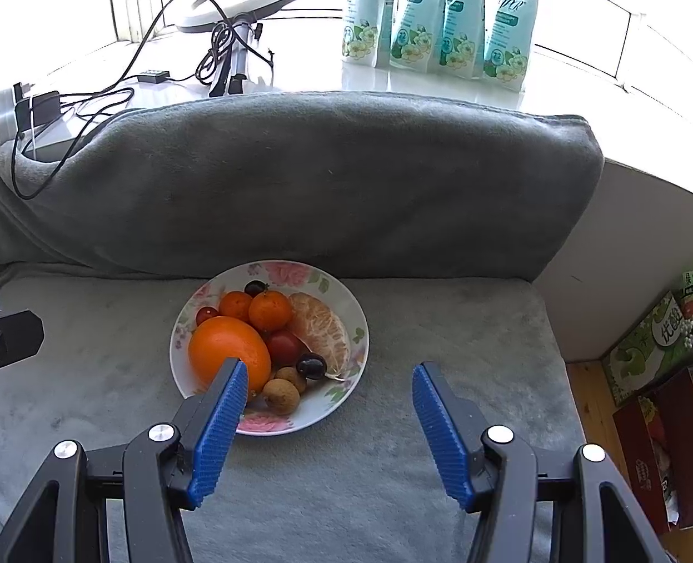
point x=499, y=195 depth value: 11 in.
point x=233, y=376 z distance from camera: 4 in.
far object point x=147, y=111 vs point x=414, y=559: Point x=147, y=111.
point x=244, y=75 z-depth: 10 in.
depth of point x=309, y=115: 9 in.
point x=388, y=370 observed depth: 12 in.
